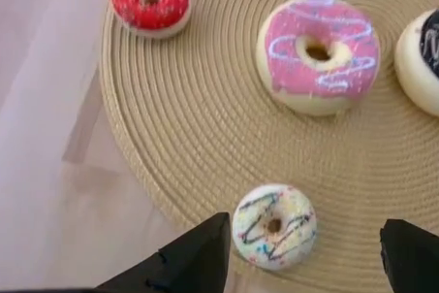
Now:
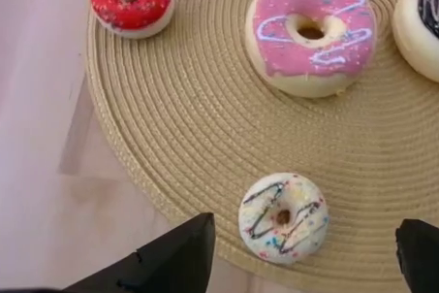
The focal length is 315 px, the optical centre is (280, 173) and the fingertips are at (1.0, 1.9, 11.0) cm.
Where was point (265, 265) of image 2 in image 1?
[252, 269]
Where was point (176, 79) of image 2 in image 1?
[186, 82]
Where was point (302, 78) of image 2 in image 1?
[306, 97]
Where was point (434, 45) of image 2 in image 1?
[431, 80]
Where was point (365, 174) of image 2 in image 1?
[354, 193]
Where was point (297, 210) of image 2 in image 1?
[289, 221]
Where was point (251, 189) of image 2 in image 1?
[247, 196]
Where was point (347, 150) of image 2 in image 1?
[340, 168]
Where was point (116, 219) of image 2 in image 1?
[115, 213]
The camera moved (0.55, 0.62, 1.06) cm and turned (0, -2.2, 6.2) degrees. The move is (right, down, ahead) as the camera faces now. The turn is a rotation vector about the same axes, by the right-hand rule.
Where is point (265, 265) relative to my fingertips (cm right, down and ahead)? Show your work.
Same point in image 1: (252, 269)
Lens distortion: small
Corrected for the turn = (252, 269) rotated by (0, 2.2, -6.2) degrees = (275, 271)
Shift in x = 275 - 265 = 10 px
Pixels from centre = 275 - 280 = -5 px
Depth = (focal length * move right - pixels from centre * move ahead) / shift = (315 * 0.55 - (-5) * 1.06) / 10 = (173.25 - (-5.3)) / 10 = 178.55 / 10 = 17.9 cm
Right of the camera = (x - centre x) * depth / focal length = (265 - 280) * 17.9 / 315 = -0.9 cm
Down from the camera = (y - centre y) * depth / focal length = (265 - 173) * 17.9 / 315 = 5.2 cm
Offset = (right, down, depth) - fingertips = (-0.9, 5.2, 17.9) - (1.0, 1.9, 11.0) = (-1.9, 3.3, 6.9) cm
Between the fingers? no
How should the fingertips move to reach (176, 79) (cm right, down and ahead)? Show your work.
Same point in image 1: (186, 82)
Lens distortion: small
Corrected for the turn = (186, 82) rotated by (0, 2.2, -6.2) degrees = (190, 93)
Shift in x = 190 - 176 = 14 px
Pixels from centre = 190 - 280 = -90 px
Depth = (focal length * move right - pixels from centre * move ahead) / shift = (315 * 0.55 - (-90) * 1.06) / 14 = (173.25 - (-95.4)) / 14 = 268.65 / 14 = 19.2 cm
Right of the camera = (x - centre x) * depth / focal length = (176 - 280) * 19.2 / 315 = -6.3 cm
Down from the camera = (y - centre y) * depth / focal length = (79 - 173) * 19.2 / 315 = -5.7 cm
Offset = (right, down, depth) - fingertips = (-6.3, -5.7, 19.2) - (1.0, 1.9, 11.0) = (-7.3, -7.6, 8.2) cm
Between the fingers? no
